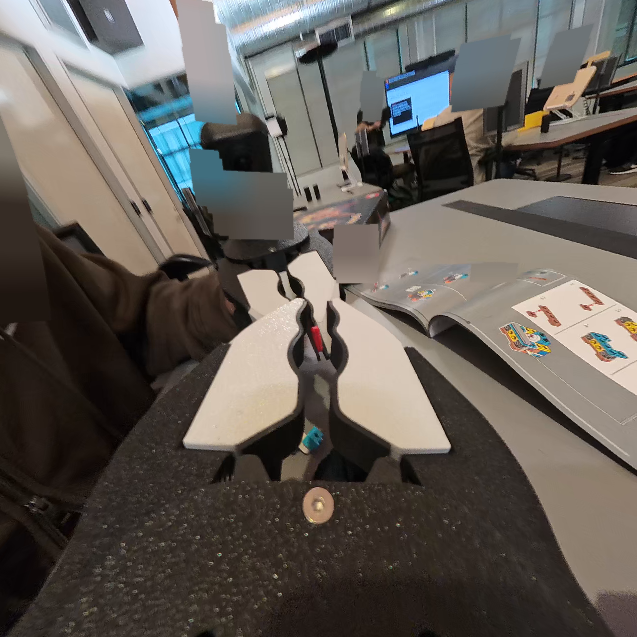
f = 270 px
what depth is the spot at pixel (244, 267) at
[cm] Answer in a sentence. I'd say 20.5cm.
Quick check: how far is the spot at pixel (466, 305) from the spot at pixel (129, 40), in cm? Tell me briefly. Somewhere around 473.8cm.
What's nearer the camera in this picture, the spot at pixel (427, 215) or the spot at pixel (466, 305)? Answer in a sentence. The closer one is the spot at pixel (466, 305).
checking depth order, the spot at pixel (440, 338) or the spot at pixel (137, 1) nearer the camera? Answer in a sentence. The spot at pixel (440, 338) sits closer.
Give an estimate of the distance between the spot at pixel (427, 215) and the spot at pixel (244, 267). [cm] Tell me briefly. About 56.9cm, straight-line.
